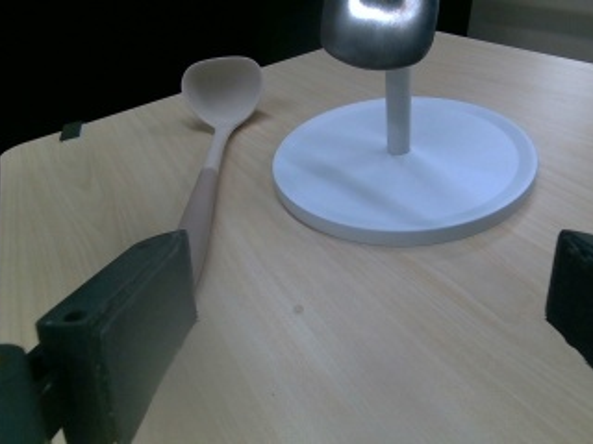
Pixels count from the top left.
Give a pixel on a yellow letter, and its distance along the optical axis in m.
not in frame
